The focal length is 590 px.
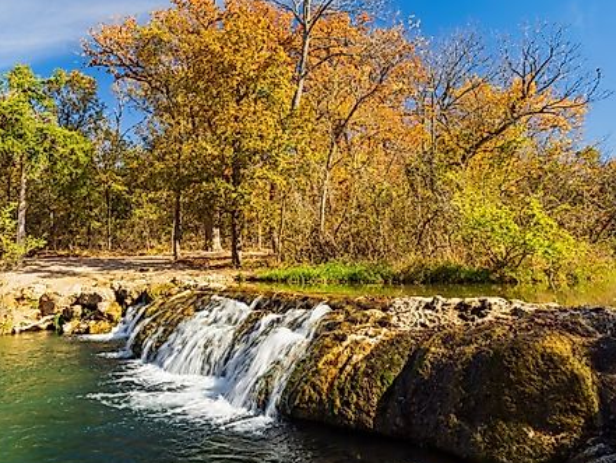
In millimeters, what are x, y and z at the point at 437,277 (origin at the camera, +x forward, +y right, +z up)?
(16804, 3422, -1211)

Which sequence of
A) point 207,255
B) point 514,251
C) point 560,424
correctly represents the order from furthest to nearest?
point 207,255 > point 514,251 > point 560,424

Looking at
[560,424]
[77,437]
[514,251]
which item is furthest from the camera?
[514,251]

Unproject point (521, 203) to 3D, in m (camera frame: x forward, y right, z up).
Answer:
(16.96, 5.66, 0.80)

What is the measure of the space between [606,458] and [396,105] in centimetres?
2832

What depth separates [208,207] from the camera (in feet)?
68.8

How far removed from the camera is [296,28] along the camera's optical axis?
32.7m

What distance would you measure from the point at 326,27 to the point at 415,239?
55.6 feet

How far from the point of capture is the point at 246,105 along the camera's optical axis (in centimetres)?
2062

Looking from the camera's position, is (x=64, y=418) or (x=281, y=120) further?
(x=281, y=120)

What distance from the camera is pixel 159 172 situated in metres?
20.4

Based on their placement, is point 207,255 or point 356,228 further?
point 207,255

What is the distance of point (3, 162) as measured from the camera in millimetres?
27002

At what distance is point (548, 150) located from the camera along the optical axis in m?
20.3

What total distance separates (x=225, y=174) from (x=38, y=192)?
1548 centimetres

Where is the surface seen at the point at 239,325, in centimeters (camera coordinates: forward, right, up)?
(1129, -134, -177)

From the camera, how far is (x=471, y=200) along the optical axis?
16.0 meters

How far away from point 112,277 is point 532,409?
1502 centimetres

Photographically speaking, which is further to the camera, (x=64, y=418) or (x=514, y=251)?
(x=514, y=251)

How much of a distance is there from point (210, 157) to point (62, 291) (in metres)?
6.50

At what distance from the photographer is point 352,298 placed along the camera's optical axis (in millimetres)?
10790

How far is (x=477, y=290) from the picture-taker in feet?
49.2

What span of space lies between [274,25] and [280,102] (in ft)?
39.6
